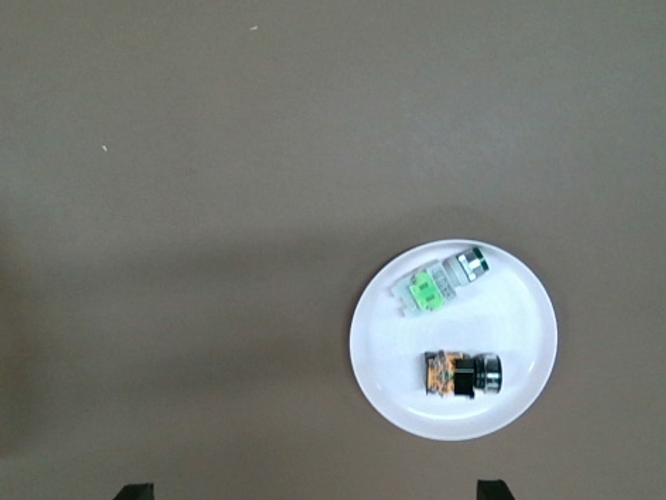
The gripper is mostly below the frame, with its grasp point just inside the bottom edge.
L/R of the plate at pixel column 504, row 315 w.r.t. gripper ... right
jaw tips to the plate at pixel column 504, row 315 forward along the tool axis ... 33.1cm
